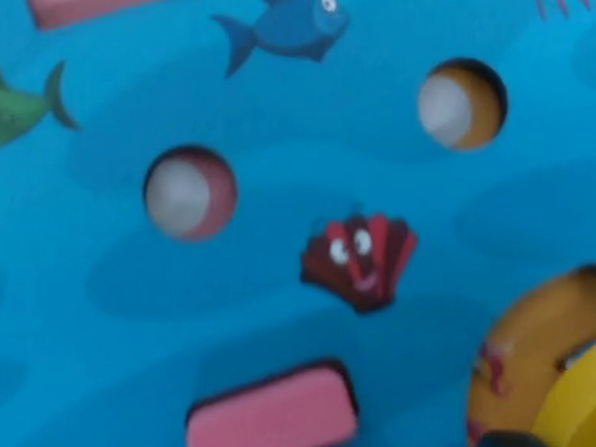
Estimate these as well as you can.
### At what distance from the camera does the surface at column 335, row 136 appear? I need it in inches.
About 5.2 inches.

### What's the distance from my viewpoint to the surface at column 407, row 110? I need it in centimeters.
I'd estimate 13.2 centimeters.

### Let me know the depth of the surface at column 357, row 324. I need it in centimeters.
Maybe 13.0 centimeters.

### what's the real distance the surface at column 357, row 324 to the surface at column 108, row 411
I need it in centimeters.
The distance is about 3.6 centimeters.

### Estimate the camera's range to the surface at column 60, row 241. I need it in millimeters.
Looks like 128 millimeters.

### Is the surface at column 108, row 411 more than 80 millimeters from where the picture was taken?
Yep

